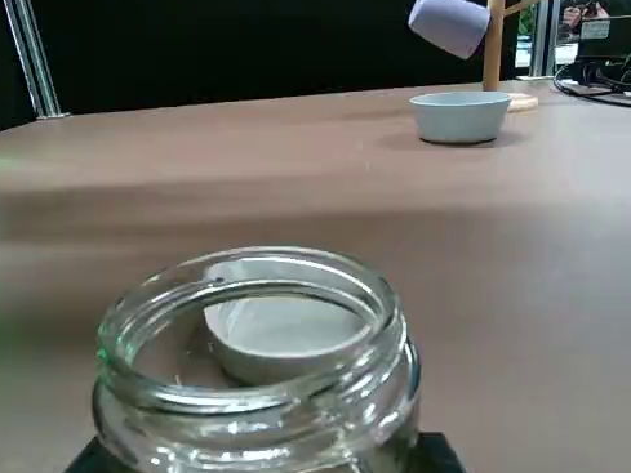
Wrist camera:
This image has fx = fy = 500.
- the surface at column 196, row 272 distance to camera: 7in.
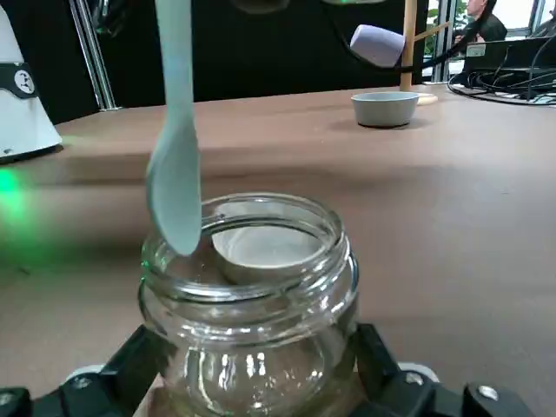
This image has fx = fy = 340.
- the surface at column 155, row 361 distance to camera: 5in.
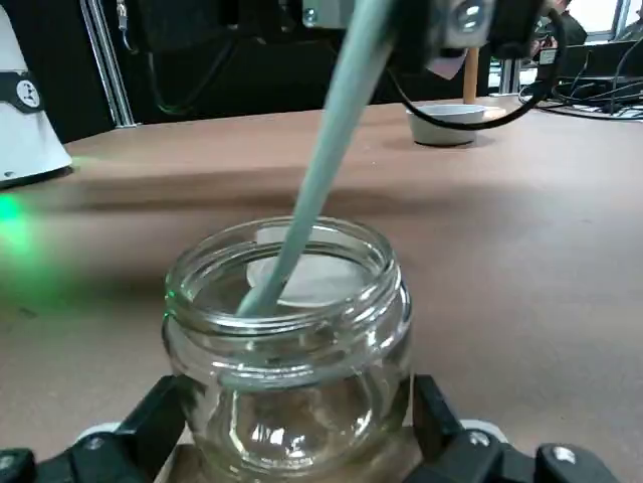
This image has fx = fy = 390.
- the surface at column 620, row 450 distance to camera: 5in.
